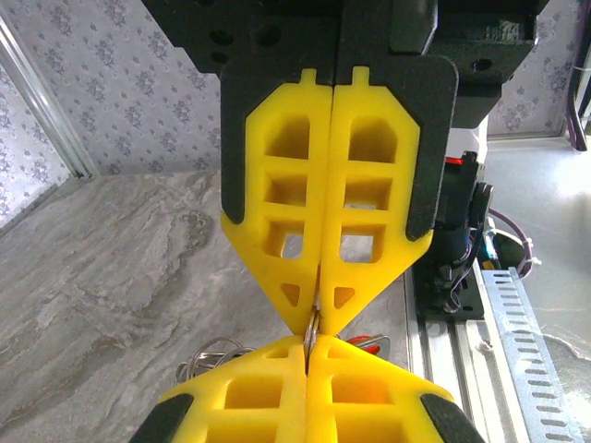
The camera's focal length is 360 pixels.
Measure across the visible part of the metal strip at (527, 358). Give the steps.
Actual span: about 3.9 cm
Opposite edges: (510, 364), (548, 352)
Apparent span = sqrt((548 - 510)^2 + (364 - 352)^2) = 40 px
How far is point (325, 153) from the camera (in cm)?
8.3
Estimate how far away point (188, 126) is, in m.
0.77
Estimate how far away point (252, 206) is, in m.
0.09
